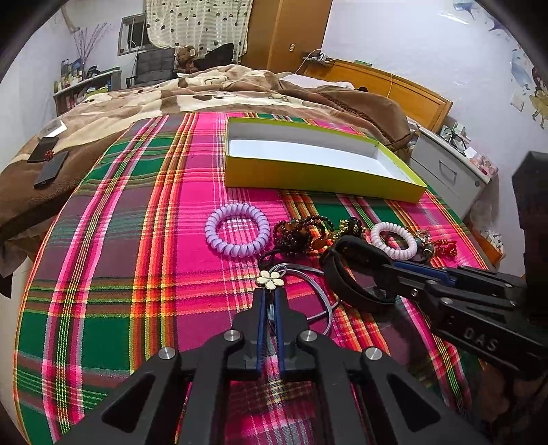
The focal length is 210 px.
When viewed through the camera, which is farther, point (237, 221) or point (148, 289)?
point (237, 221)

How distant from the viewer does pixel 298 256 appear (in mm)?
159

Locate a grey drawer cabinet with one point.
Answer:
(449, 171)

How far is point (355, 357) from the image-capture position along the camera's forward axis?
2.65 inches

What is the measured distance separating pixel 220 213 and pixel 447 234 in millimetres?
309

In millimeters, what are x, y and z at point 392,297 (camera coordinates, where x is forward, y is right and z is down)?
(136, 91, 44)

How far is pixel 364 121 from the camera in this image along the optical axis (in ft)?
2.465

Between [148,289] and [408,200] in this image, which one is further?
[408,200]

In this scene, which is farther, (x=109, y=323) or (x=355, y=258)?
(x=355, y=258)

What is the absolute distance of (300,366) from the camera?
0.217ft

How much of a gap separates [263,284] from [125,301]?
92mm

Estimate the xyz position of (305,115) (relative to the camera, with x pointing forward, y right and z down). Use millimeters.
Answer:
(688, 127, -466)

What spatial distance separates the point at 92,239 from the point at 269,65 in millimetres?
2134

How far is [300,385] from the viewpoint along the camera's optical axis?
95 millimetres

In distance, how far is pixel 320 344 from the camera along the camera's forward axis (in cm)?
7.2

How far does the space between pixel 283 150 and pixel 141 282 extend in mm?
250

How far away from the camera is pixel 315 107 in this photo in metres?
0.876

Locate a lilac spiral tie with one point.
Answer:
[236,233]

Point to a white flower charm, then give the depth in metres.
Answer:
[271, 279], 0.128 metres

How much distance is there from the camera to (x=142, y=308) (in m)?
0.108
